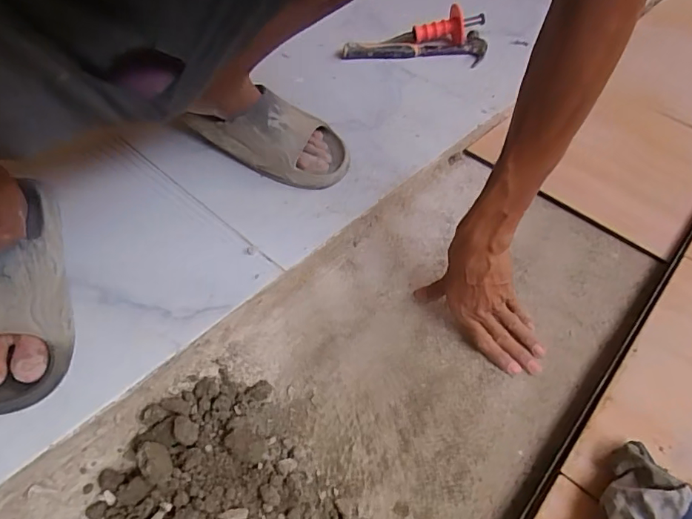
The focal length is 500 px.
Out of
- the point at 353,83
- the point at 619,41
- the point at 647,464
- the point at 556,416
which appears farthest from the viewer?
the point at 353,83

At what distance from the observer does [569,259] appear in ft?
2.396

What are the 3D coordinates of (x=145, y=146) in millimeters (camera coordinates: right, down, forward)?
(-317, -179, 789)

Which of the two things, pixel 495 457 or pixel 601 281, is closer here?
pixel 495 457

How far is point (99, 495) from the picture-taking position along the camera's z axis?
48.2 centimetres

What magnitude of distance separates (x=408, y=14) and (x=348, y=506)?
3.533ft

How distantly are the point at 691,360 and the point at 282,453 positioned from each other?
19.71 inches

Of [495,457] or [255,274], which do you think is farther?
[255,274]

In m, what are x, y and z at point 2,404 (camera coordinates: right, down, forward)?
(-0.325, 0.137, 0.471)

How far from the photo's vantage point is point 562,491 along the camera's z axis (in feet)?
1.586

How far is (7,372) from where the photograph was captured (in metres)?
0.487

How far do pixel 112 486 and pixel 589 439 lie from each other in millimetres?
481

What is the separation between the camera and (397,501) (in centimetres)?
50.2

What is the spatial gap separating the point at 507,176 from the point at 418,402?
0.268 metres

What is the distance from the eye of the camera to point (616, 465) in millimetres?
489

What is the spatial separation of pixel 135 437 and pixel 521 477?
0.408 m

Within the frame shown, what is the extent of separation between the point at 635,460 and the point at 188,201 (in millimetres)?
601

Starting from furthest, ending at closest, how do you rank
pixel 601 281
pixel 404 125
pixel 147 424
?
pixel 404 125
pixel 601 281
pixel 147 424

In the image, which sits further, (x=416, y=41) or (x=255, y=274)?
(x=416, y=41)

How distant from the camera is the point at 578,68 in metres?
0.406

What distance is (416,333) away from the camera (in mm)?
631

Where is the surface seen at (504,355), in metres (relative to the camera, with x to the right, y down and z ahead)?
(0.192, 0.116, 0.605)

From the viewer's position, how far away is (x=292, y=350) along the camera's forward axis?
602 millimetres
